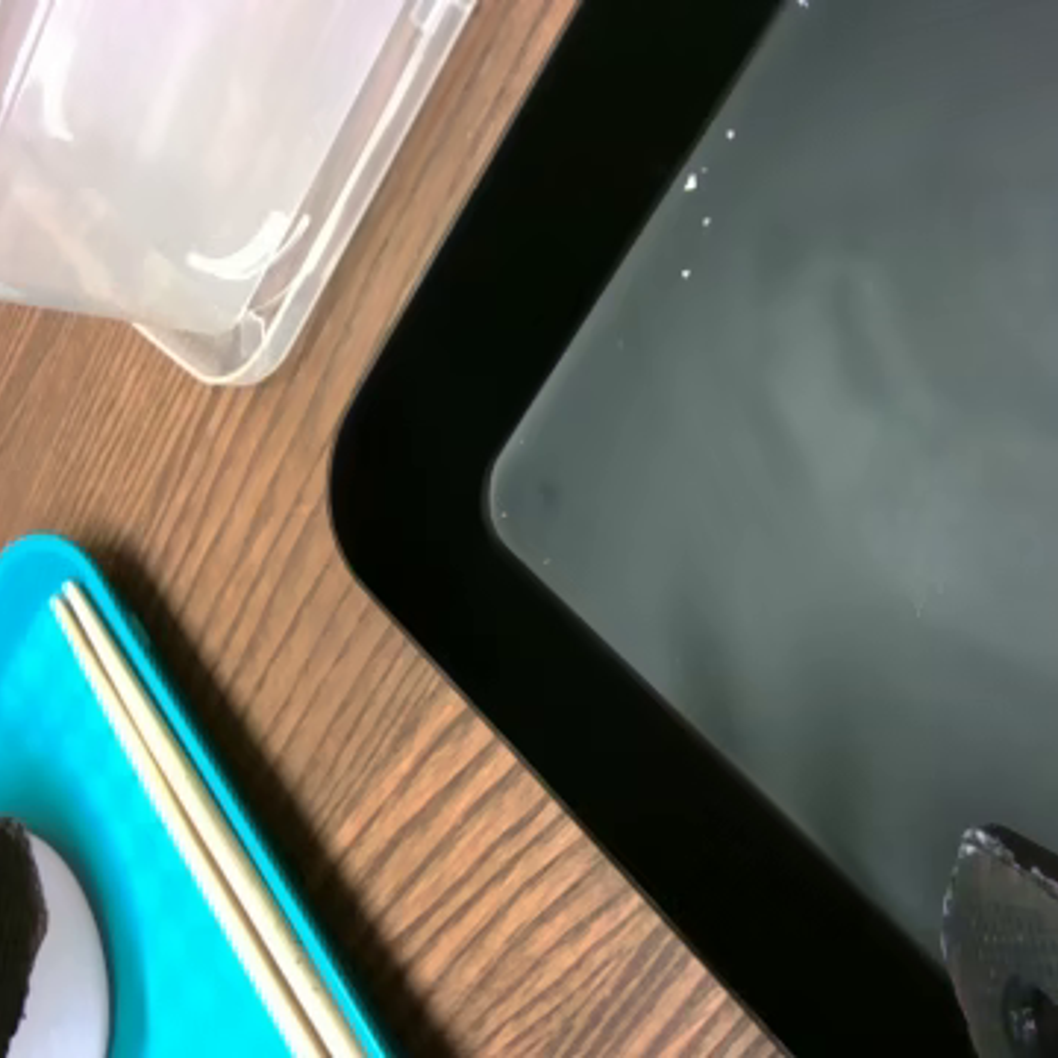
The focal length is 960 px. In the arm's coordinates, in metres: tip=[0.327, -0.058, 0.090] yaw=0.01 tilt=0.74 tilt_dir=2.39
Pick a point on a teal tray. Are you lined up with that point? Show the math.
Teal tray: at (10, 750)
Spot straight below the gripper: (789, 737)
Gap right in the picture ≈ -0.271 m
Gap up in the picture ≈ -0.031 m
Picture right, in the arm's axes = (cos(yaw), sin(yaw)) = (cos(0.01), sin(0.01)) = (1.000, 0.010)
Picture up, in the arm's axes = (-sin(yaw), cos(yaw)) = (-0.010, 1.000)
Move = gap right · picture right + gap up · picture up = -0.271 · (1.000, 0.010) + (-0.031) · (-0.010, 1.000) = (-0.271, -0.034) m
Goal = tip + move = (0.327, -0.058) + (-0.271, -0.034) = (0.056, -0.092) m
Length of the move = √((-0.271)² + (-0.034)²) = 0.273 m
Lined up (within 0.02 m)? 0.273 ≥ 0.02, so no
